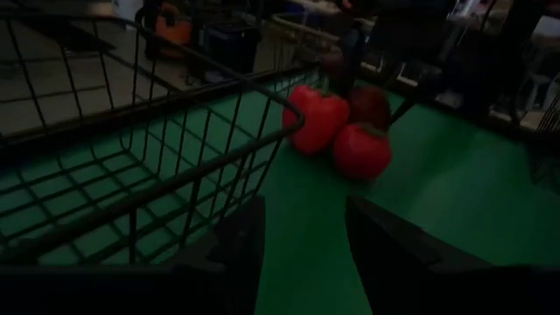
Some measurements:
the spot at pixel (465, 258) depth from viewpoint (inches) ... 2.4
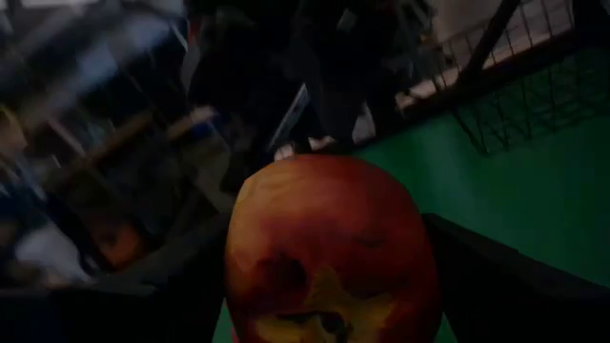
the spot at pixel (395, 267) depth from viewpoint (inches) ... 3.1
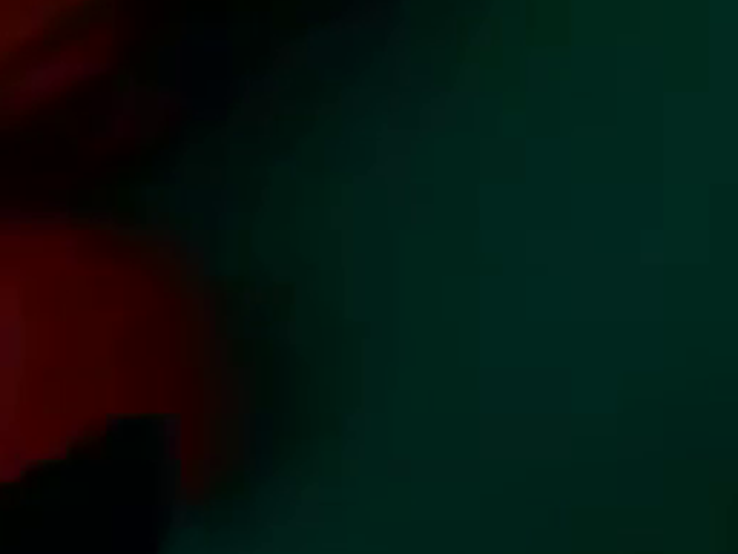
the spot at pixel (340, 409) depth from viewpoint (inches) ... 7.1
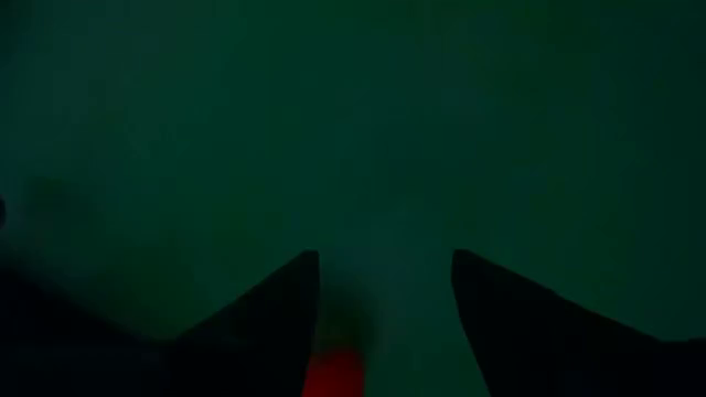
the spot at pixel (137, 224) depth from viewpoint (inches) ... 8.6
